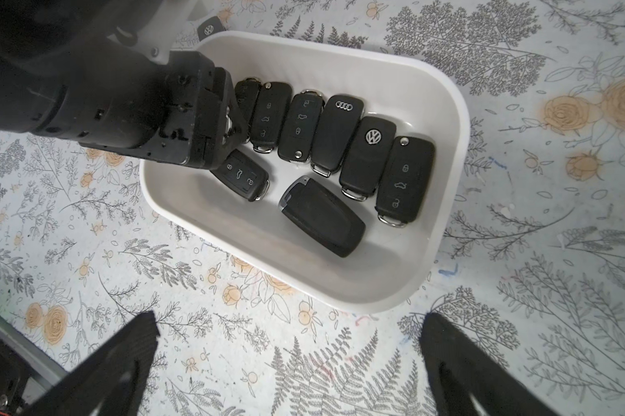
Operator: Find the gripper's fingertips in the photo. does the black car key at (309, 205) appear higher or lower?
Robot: Higher.
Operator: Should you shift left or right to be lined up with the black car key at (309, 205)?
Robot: Right.
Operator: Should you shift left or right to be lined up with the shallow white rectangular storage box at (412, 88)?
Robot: Right.
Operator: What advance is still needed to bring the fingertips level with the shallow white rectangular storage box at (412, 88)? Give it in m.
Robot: 0.147 metres.
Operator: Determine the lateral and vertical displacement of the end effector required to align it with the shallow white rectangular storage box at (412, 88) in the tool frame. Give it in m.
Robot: Right 0.092 metres, then up 0.049 metres.
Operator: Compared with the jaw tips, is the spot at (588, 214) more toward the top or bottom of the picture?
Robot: Top.
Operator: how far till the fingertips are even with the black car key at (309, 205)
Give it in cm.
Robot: 13.8 centimetres.
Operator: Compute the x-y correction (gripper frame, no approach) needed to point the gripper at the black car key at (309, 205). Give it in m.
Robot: Right 0.017 metres, then down 0.042 metres.
